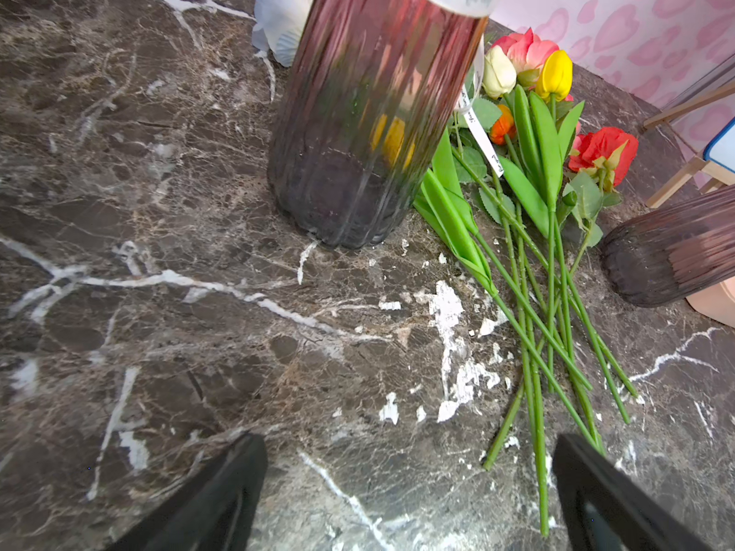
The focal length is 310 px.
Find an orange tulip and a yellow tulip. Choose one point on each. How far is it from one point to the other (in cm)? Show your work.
Orange tulip: at (503, 127), depth ~ 33.3 cm
Yellow tulip: at (555, 79), depth ~ 32.7 cm
Gap in the image plane ~ 7.0 cm
Depth gap = 33.3 - 32.7 = 0.6 cm
Straight-line distance = sqrt(gap in the image plane**2 + depth gap**2) = sqrt(7.0**2 + 0.6**2) = 7.0 cm
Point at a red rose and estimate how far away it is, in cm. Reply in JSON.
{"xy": [598, 144], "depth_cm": 39.5}
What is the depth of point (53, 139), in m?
0.181
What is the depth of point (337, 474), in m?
0.186
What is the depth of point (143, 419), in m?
0.157
